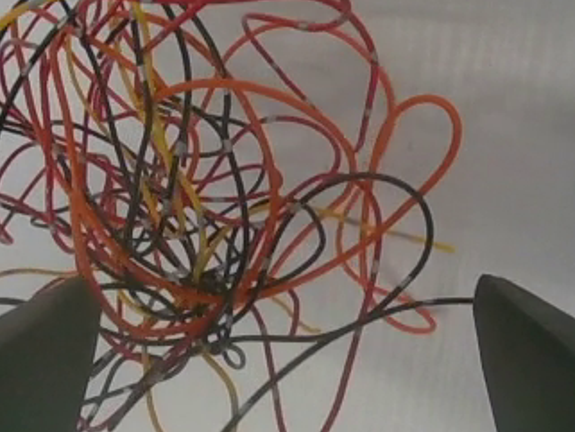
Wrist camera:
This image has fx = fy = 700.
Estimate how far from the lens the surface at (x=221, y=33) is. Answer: 25.2 cm
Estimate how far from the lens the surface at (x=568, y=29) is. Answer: 18.2 cm
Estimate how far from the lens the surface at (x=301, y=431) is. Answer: 25.7 cm
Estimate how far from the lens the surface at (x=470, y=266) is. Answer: 20.8 cm
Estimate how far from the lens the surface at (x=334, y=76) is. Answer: 22.6 cm
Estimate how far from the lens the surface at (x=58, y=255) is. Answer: 33.1 cm
